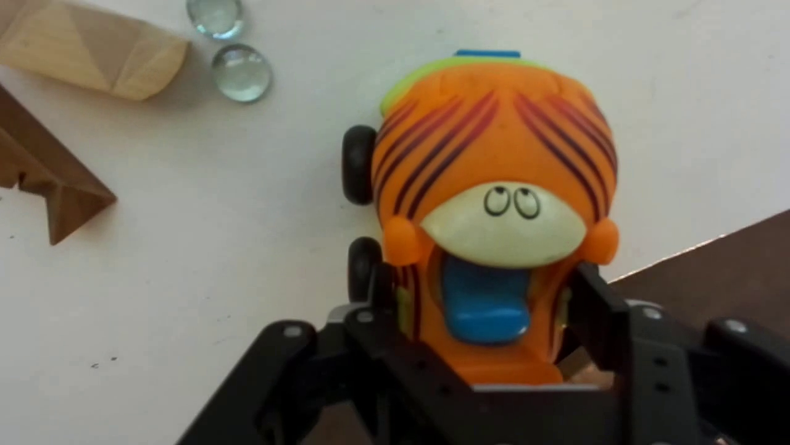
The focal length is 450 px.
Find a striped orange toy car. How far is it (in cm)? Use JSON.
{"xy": [500, 231], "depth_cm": 12.3}
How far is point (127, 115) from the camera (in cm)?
17.2
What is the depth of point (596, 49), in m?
0.19
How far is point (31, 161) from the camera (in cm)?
15.4
